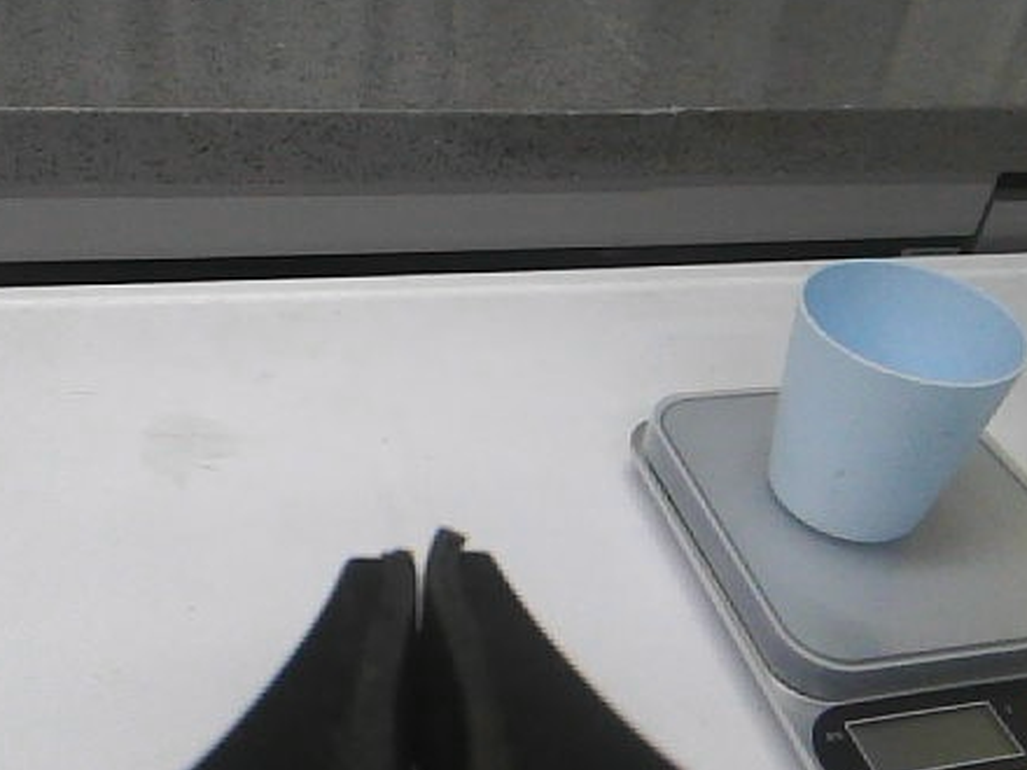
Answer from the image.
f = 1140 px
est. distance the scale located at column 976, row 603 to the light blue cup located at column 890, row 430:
7.5 cm
